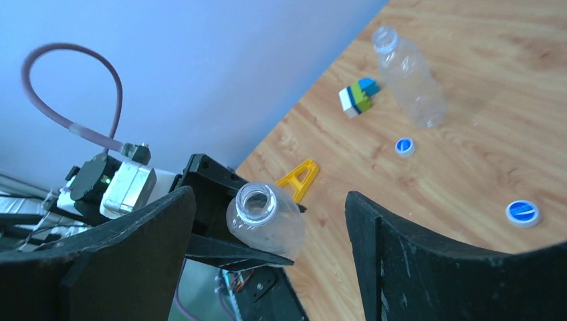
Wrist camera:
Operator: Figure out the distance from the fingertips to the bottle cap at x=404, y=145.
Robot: 413 mm
